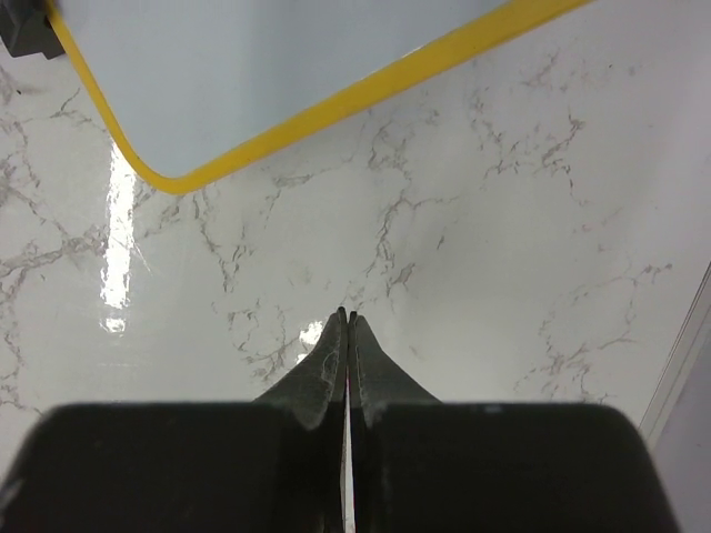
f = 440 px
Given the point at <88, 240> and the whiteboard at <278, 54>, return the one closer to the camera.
The whiteboard at <278, 54>.
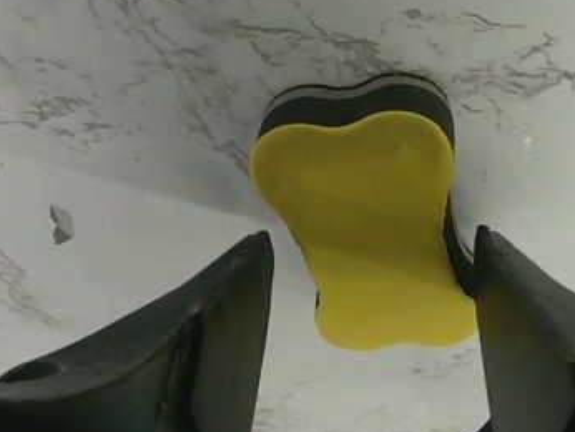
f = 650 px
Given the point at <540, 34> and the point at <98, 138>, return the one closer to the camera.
The point at <540, 34>.
